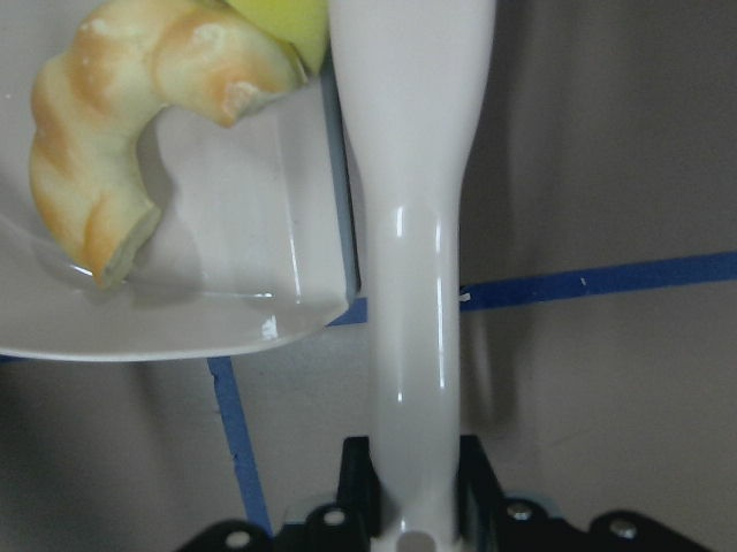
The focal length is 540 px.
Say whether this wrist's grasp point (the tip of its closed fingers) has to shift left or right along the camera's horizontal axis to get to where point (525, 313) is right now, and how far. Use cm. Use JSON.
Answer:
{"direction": "right", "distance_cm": 4.4}

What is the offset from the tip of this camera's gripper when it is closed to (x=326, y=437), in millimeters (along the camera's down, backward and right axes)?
(8, -58, -30)

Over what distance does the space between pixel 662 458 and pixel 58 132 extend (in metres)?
0.244

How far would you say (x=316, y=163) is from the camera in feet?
0.603

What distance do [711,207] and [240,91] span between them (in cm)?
15.5

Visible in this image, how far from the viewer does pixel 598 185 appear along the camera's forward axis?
17.9 cm

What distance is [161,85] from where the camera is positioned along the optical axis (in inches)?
6.28

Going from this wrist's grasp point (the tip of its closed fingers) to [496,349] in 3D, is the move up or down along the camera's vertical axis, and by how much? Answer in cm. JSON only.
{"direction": "up", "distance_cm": 3.1}

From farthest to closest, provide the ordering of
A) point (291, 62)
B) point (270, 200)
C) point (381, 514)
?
1. point (270, 200)
2. point (291, 62)
3. point (381, 514)

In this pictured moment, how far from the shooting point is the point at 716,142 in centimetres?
17.0

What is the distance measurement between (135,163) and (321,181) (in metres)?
0.065

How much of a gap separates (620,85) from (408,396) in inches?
4.76

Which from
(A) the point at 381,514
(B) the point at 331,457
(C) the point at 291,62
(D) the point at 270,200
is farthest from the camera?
(B) the point at 331,457

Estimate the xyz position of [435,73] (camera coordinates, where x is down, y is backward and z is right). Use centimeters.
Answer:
(-4.6, -12.0, 1.5)

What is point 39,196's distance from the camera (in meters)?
0.184

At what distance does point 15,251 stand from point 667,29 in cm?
24.2

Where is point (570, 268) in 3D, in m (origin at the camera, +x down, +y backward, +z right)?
(-0.003, -0.187, 0.070)

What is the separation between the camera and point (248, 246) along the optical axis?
19.4cm

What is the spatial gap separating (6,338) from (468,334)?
0.531 feet

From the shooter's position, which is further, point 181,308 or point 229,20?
point 181,308

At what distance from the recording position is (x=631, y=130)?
17.3 centimetres

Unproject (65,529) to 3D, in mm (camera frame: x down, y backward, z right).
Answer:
(119, -251, -144)

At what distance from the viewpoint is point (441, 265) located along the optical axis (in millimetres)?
127

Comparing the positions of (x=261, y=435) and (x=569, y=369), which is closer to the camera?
(x=569, y=369)

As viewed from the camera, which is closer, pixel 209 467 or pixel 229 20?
pixel 229 20

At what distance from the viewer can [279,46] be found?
0.506 feet

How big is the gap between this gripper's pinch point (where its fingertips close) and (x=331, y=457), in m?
0.069
